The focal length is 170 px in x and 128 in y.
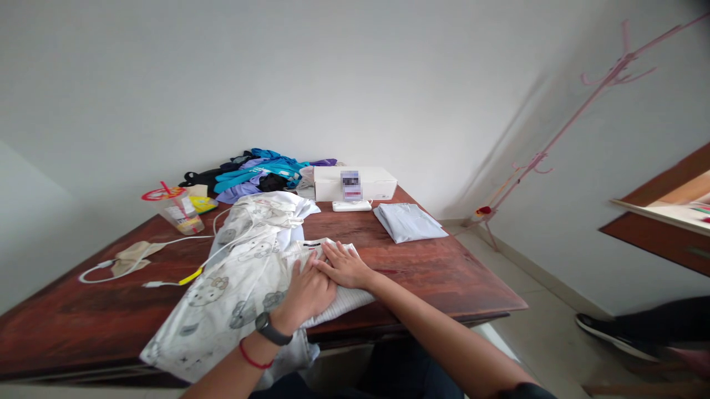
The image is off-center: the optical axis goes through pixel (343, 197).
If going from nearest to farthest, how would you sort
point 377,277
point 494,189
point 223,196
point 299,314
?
point 299,314
point 377,277
point 223,196
point 494,189

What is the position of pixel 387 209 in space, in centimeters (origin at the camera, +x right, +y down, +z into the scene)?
(15.7, 5.9, 61.3)

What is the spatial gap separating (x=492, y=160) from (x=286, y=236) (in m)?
1.540

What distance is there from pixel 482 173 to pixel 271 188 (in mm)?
1523

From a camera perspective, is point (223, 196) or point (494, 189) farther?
point (494, 189)

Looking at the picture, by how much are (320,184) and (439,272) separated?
1.709 ft

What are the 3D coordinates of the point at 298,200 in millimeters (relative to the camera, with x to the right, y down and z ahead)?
(-172, 16, 651)

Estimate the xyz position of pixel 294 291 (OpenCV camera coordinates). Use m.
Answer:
(-0.095, 0.239, 0.327)

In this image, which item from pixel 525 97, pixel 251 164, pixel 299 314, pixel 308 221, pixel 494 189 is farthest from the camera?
pixel 494 189

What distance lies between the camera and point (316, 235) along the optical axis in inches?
20.96

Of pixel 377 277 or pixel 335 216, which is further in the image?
pixel 335 216

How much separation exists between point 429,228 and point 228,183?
789mm

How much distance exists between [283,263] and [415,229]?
0.397 m

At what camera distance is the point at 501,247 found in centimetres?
144.7

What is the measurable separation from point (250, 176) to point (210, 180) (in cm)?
19.0

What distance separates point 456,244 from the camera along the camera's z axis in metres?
0.529

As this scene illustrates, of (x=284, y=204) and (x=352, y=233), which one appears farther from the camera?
(x=284, y=204)

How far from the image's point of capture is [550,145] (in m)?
0.985

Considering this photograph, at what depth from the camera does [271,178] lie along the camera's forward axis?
0.762 metres

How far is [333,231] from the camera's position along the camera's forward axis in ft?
1.820

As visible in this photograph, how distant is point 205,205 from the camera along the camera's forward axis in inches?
24.86

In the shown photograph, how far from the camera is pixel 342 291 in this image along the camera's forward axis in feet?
1.135

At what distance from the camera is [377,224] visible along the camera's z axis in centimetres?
59.9
